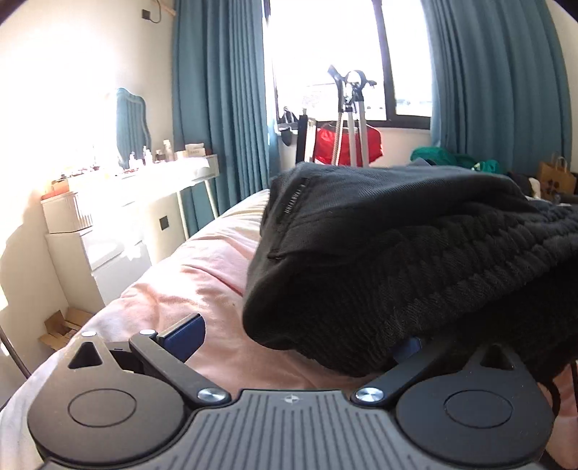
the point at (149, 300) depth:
0.28m
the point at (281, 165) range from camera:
1.87m
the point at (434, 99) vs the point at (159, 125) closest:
The point at (434, 99)
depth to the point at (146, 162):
1.44m
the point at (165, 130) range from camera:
1.73m
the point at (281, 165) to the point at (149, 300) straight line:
1.74m
